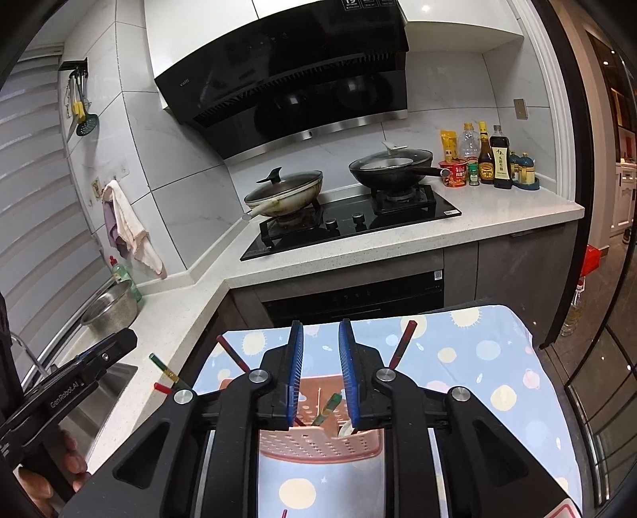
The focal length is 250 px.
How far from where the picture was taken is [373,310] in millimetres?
773

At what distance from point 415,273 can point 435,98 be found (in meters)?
0.868

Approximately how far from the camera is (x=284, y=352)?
9.4cm

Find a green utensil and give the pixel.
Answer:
(329, 407)

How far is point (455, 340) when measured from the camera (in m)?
0.386

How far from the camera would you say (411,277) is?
2.295 ft

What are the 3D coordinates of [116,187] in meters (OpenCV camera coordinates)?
(-0.696, -0.273, 0.595)

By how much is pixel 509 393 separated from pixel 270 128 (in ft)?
3.812

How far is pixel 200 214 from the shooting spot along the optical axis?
0.881 meters

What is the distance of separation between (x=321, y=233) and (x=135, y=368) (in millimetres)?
701

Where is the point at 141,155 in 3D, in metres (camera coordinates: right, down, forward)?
(-0.575, -0.363, 0.580)

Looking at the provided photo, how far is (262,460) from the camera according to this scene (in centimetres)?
28.6

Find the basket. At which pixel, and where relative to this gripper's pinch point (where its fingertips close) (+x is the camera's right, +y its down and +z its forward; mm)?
[319,438], offset (-2, 142, 85)

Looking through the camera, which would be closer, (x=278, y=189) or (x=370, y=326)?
(x=370, y=326)

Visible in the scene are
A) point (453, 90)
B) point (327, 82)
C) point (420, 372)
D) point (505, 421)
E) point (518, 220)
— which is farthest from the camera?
point (453, 90)

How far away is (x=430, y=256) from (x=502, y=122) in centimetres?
93.7

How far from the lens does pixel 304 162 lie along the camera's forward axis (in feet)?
3.614

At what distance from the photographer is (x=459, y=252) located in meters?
0.639

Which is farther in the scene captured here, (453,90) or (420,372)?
(453,90)
